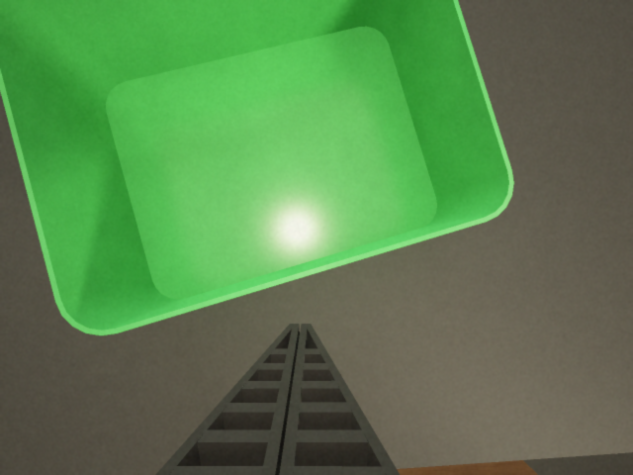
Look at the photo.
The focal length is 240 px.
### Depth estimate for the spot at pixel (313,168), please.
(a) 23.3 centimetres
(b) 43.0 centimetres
a

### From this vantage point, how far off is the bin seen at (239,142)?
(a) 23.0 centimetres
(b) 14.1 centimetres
a

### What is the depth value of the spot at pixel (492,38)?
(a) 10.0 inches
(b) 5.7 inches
a

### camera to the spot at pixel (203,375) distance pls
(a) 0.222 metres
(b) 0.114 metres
a

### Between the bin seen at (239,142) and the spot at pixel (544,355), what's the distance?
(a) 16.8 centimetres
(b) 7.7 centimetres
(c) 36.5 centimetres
c

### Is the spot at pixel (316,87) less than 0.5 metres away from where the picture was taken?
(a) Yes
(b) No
a

